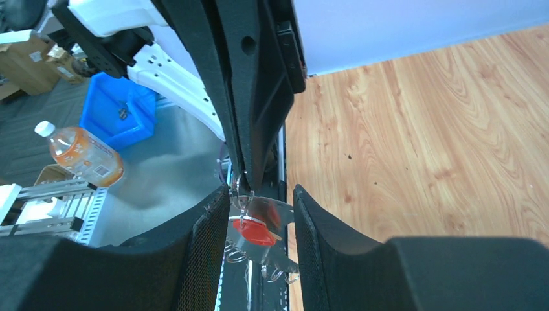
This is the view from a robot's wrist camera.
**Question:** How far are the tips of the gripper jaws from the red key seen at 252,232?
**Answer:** 1.6 inches

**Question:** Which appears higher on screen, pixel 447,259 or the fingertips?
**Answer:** the fingertips

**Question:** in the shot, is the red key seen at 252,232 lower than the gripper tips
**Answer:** yes

